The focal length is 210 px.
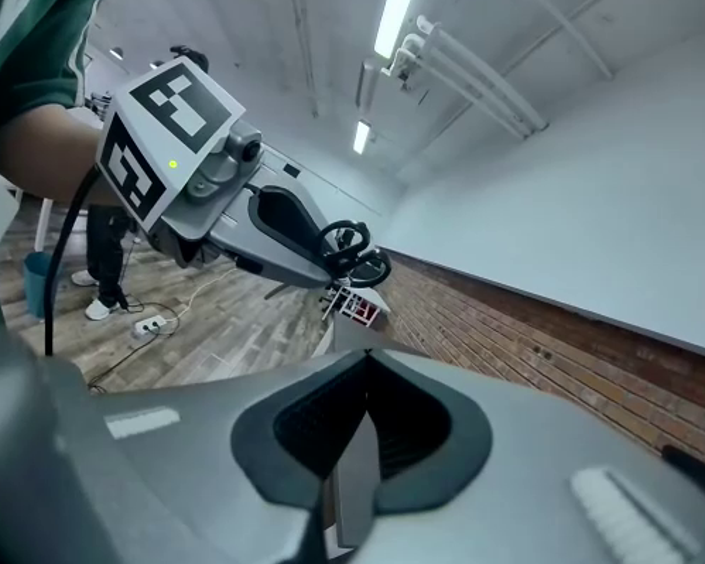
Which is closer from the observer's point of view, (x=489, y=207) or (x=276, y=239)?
(x=276, y=239)

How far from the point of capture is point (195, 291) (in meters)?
1.918

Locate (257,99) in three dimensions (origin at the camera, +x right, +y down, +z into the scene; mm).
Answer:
(-2323, -4082, 3654)

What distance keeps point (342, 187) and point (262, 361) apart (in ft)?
13.617

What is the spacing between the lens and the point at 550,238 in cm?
82.5

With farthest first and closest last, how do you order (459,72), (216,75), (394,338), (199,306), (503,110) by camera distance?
(216,75), (394,338), (199,306), (503,110), (459,72)

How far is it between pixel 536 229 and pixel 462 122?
1.907 meters

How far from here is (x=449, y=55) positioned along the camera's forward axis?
0.962 m

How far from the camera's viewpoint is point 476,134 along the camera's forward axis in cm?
195.7

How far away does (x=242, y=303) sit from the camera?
91.14 inches

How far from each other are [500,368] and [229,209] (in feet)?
4.339

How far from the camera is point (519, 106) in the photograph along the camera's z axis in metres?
0.987

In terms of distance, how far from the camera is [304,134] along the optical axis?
4372mm

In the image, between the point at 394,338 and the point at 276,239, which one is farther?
the point at 394,338

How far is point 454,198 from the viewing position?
2.137 meters

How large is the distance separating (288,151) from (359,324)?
479.9cm

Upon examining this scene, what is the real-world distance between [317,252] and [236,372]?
1675 mm

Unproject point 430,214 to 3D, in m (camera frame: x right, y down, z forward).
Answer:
(1.046, -0.898, 2.639)

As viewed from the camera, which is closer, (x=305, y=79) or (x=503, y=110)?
(x=503, y=110)

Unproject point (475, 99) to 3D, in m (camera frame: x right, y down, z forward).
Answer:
(0.992, -1.455, 1.170)

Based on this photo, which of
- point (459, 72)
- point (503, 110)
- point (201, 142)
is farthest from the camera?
point (503, 110)

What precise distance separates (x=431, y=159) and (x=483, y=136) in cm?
126.1

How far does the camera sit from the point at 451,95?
5.376 ft
